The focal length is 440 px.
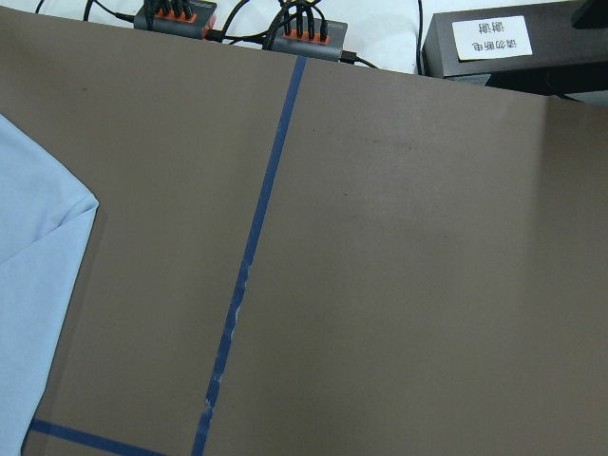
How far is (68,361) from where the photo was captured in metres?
0.401

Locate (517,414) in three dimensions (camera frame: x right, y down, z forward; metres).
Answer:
(0.179, 0.159, 0.370)

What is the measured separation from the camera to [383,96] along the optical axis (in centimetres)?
44.1

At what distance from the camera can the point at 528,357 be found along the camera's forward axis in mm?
379

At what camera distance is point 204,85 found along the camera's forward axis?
0.454 meters

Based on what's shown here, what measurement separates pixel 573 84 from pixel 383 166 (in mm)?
265

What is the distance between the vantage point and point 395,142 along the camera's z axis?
0.429 metres

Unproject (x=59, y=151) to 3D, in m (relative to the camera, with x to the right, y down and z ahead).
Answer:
(-0.251, -0.077, 0.449)

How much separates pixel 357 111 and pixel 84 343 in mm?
341

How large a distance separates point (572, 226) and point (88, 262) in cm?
45.5

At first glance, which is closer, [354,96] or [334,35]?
[354,96]

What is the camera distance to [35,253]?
42.0 cm

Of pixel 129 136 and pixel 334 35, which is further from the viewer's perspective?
pixel 334 35

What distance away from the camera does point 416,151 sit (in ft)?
1.399

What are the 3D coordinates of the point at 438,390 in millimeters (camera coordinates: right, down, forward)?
(114, 141, 377)

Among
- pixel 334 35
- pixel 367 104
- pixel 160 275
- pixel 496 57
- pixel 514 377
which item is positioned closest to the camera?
pixel 514 377

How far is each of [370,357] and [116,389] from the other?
0.748 ft

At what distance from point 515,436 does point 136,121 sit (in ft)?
1.501

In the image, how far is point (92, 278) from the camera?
1.372 ft

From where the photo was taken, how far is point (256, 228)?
418 mm

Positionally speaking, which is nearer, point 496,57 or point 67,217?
point 67,217

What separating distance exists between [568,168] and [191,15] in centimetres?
46.5

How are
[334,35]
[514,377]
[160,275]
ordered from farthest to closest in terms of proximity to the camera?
[334,35]
[160,275]
[514,377]
